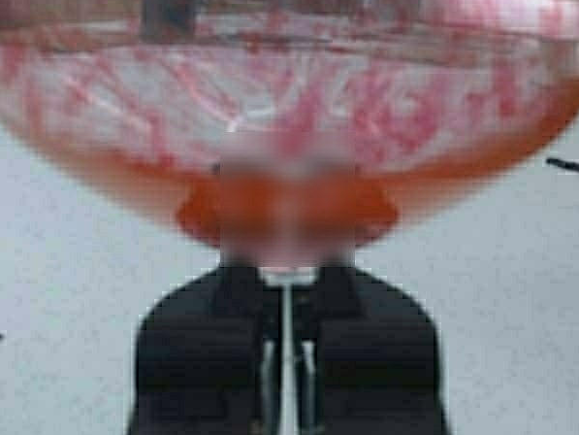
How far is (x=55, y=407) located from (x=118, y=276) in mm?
96

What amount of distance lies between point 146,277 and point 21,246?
2.92 inches

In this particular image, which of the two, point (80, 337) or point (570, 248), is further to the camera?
point (570, 248)

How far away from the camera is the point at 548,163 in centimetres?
53.2

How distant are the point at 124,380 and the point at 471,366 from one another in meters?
0.14

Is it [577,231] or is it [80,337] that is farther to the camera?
[577,231]

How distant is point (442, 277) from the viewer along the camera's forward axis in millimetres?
335

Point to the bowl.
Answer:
[294, 105]

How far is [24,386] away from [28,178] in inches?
8.84

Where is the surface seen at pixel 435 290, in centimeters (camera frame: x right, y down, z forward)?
(7.3, 3.7, 32.1)

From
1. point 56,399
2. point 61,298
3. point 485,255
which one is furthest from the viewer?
point 485,255

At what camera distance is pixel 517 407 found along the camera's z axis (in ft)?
0.79

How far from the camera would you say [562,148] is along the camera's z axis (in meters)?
0.59

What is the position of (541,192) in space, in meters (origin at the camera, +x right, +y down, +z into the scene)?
(0.182, -0.018, 0.465)

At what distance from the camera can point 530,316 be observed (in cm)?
30.4

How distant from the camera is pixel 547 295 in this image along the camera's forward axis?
0.32 meters

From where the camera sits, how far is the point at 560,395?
0.819 ft

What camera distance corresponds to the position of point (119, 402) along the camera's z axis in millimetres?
229
